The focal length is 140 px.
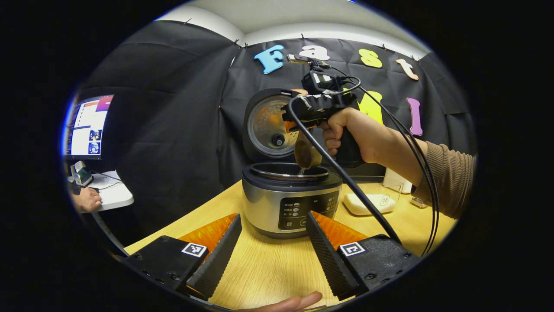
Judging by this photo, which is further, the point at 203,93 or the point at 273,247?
the point at 203,93

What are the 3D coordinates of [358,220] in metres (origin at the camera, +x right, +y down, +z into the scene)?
(0.226, 0.197, 0.291)

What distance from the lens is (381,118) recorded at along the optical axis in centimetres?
56.7

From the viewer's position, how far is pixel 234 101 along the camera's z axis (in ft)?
2.541

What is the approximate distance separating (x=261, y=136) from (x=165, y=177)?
62.3 centimetres

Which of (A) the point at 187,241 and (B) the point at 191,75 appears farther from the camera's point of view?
(B) the point at 191,75

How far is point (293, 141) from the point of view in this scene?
1.353 feet

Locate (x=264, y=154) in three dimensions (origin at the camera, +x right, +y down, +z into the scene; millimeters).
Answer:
(-33, -11, 377)

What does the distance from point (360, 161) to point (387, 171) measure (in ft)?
2.001

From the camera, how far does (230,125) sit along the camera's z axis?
2.572ft

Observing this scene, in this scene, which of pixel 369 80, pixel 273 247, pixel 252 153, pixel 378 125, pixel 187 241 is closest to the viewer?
pixel 187 241

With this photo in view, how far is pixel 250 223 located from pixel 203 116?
2.444 ft

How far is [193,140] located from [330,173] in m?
0.722

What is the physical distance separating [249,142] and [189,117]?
56.0cm

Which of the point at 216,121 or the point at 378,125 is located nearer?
the point at 378,125

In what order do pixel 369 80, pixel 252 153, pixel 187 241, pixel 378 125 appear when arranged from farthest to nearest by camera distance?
pixel 369 80, pixel 252 153, pixel 378 125, pixel 187 241

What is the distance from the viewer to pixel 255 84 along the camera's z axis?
0.783 metres

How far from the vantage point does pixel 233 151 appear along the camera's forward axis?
805 millimetres

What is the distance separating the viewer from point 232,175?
808 millimetres

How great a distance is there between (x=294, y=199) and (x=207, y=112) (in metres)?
0.792

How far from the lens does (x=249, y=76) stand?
789mm

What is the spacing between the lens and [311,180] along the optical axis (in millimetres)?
225

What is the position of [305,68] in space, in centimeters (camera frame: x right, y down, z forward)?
(18.7, -65.7, 69.6)
